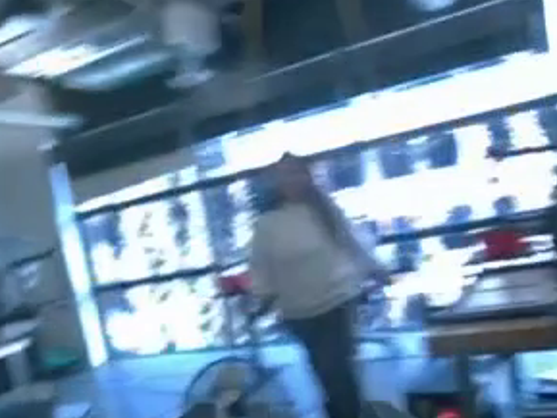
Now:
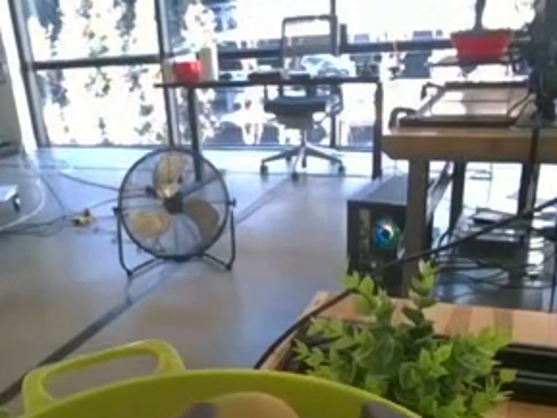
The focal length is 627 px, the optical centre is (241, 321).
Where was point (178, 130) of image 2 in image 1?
[236, 329]
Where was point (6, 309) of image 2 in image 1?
out of view
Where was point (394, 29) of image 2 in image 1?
[430, 213]
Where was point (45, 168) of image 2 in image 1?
[113, 382]
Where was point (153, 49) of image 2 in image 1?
[205, 259]
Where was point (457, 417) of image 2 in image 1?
out of view
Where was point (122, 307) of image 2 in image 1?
out of view
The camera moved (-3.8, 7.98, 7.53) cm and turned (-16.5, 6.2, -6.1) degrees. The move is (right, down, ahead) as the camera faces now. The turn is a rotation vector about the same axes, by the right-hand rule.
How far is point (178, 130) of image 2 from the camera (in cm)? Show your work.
In image 1: (236, 329)
Lens distortion: small
Without the rotation = (236, 329) rotated by (16.5, -6.2, 6.1) degrees = (175, 139)
Disparity in y = 139 − 130 = 9 px, too small to triangulate
Estimated depth ≈ 469.8 cm
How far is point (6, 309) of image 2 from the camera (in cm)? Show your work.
In image 1: out of view, so can't triangulate
Estimated depth ≈ 284.3 cm
